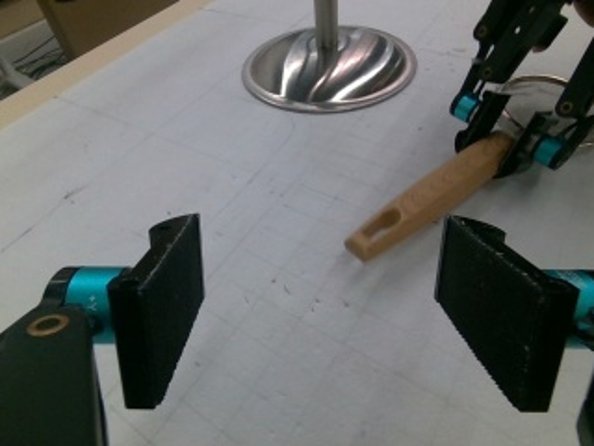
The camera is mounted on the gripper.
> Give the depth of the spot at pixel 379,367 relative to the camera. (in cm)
17.8 cm
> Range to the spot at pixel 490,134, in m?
0.241 m
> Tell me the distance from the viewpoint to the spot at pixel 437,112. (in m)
0.297 m
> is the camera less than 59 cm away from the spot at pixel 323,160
yes
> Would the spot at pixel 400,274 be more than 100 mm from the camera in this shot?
yes
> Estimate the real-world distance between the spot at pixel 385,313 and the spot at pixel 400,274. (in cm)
2.4 cm
